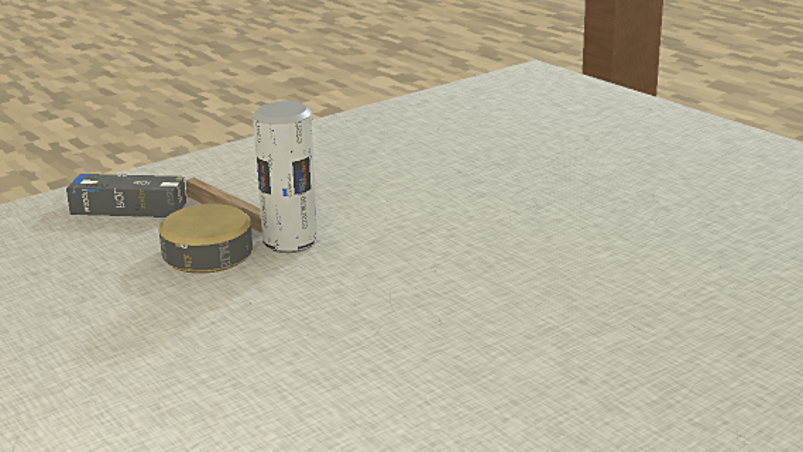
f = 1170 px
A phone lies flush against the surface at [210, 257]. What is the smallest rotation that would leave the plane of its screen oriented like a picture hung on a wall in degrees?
0
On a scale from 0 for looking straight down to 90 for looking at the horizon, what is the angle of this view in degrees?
65
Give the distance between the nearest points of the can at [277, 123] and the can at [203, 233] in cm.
1
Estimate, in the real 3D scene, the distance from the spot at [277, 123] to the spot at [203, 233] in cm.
12
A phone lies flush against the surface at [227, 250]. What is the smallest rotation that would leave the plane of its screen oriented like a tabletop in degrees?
90
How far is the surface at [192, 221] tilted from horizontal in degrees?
0
